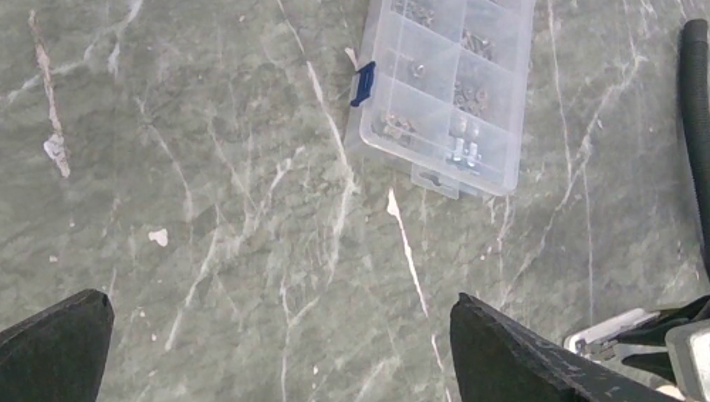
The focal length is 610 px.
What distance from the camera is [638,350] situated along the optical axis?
49.8 centimetres

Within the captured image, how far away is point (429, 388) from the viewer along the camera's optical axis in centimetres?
45.3

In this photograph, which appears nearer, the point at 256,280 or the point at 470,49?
the point at 256,280

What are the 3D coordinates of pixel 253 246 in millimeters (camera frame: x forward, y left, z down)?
(405, 68, 30)

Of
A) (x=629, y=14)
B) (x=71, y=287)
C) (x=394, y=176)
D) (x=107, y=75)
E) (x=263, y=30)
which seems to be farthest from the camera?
(x=629, y=14)

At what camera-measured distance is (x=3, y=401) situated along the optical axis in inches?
3.54

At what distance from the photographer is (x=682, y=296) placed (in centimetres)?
62.4

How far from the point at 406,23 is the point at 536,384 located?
0.397 meters

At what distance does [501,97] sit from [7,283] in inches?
14.58

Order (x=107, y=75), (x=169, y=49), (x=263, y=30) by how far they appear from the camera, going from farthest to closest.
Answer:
(x=263, y=30)
(x=169, y=49)
(x=107, y=75)

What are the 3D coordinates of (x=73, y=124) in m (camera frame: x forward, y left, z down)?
(0.362, 0.172, -0.047)

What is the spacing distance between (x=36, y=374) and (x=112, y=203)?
0.279 meters

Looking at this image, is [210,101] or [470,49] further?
[470,49]

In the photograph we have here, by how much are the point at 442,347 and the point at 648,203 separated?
0.293 m

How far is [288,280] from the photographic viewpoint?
16.26 inches

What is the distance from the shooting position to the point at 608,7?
65.8 cm

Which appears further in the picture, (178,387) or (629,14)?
(629,14)

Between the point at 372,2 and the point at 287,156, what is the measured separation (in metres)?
0.145

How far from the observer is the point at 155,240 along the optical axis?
372 millimetres

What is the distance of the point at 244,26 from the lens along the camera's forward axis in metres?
0.437

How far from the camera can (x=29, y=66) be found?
0.355m

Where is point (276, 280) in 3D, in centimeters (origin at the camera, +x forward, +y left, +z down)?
(40.9, 5.4, 5.4)
